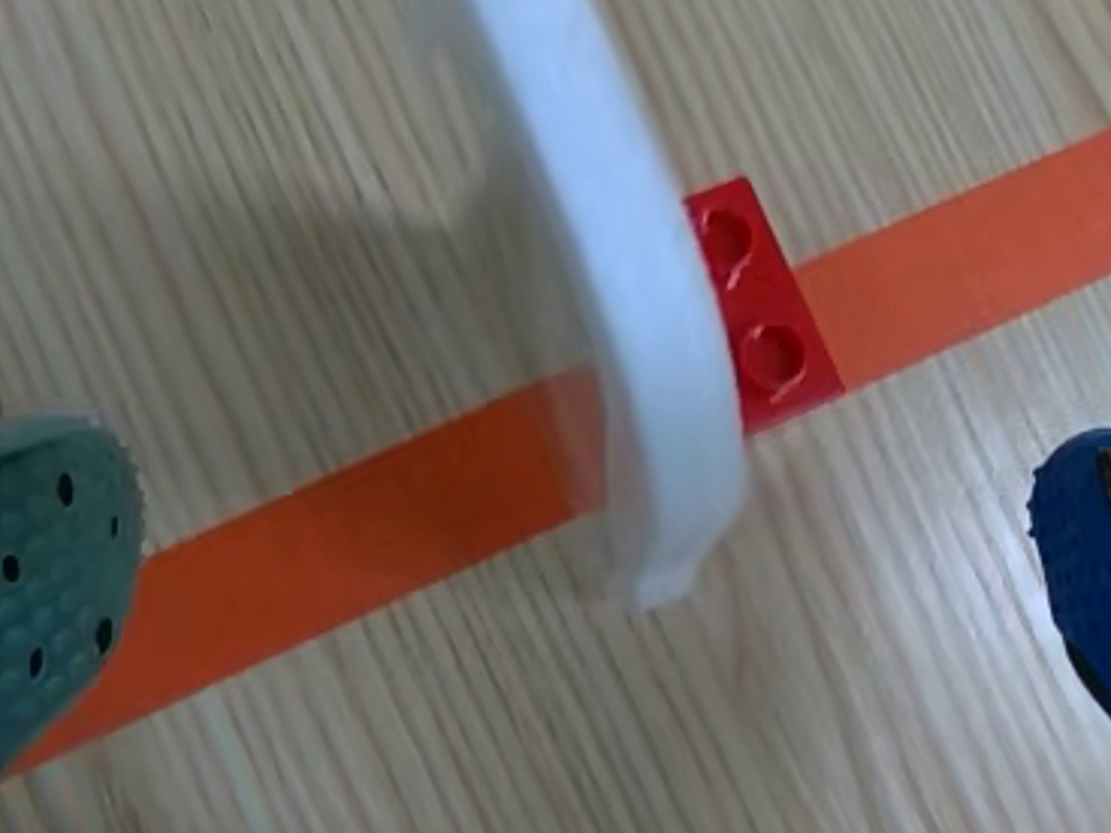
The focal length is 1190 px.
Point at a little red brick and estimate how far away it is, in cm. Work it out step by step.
Location: (756, 306)
Edges: (707, 192), (798, 412)
Size in the image = sqrt((798 - 707)^2 + (412 - 192)^2) = 238 px
Actual size ≈ 3.5 cm
Depth = focal length * actual size / size in the image = 1190 * 3.5 / 238 = 17.5 cm
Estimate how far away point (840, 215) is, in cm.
17.8
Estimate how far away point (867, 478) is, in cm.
17.5
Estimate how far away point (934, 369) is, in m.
0.177
